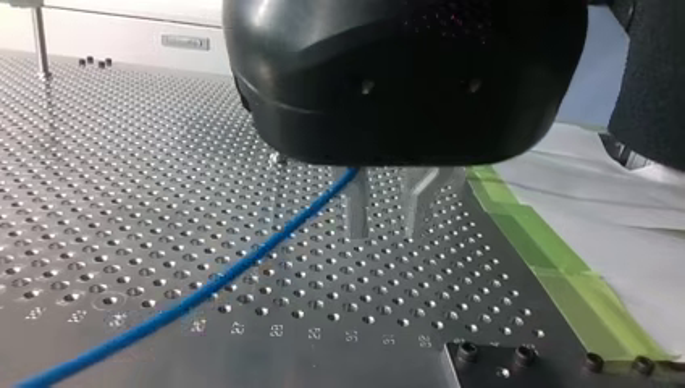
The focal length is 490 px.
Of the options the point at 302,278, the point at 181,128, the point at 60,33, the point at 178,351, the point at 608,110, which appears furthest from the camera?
the point at 60,33

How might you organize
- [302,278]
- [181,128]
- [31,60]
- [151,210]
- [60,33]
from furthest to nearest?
[60,33] → [31,60] → [181,128] → [151,210] → [302,278]

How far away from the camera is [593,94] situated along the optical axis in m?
1.02

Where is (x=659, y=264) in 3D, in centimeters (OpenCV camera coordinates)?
(25.0, 4.4, 39.5)

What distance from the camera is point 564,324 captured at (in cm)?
29.8

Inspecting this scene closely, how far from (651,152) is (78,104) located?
31.38 inches

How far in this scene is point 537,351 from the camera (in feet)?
0.88

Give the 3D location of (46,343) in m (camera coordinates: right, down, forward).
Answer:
(-0.140, 0.062, 0.228)

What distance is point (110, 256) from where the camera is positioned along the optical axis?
301 millimetres

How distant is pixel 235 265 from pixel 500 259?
0.19 m

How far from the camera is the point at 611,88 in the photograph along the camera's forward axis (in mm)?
1026

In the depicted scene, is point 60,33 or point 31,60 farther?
point 60,33

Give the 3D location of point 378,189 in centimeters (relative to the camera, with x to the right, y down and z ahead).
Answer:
(2.9, -1.8, 45.6)

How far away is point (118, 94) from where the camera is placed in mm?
642

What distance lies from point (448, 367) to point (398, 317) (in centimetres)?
4.4

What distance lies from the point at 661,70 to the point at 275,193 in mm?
643

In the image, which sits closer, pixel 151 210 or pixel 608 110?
pixel 151 210

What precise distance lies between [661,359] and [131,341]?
0.28 m

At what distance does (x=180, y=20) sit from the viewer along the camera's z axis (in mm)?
1225

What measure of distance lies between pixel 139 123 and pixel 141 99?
0.11 meters

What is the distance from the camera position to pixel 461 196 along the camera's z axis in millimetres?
469

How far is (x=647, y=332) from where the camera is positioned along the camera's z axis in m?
0.30

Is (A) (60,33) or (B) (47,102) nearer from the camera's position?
(B) (47,102)
